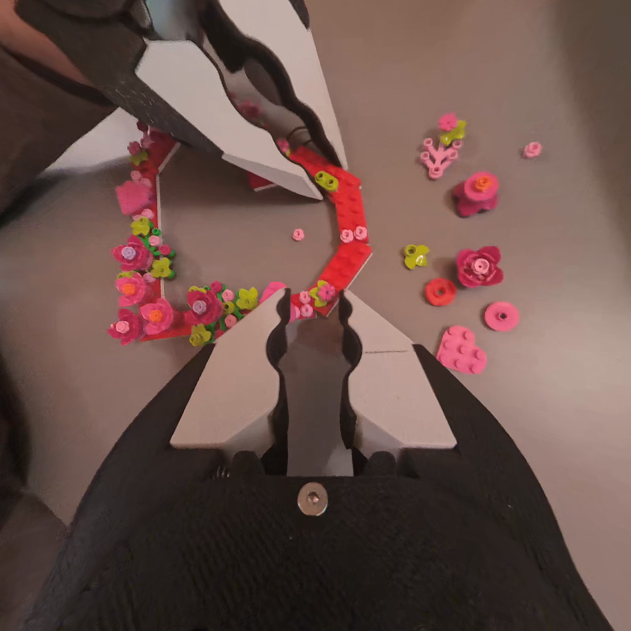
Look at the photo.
Tell me the distance between the camera and the surface at x=141, y=144. 19.9 cm
Quick one: depth of the surface at x=586, y=22? 14.7 cm
Figure out whether the surface at x=403, y=467 or the surface at x=92, y=600 is nearer the camera. the surface at x=92, y=600
Find how much deeper the surface at x=55, y=475 is than the surface at x=532, y=278 in this image. 6.2 cm
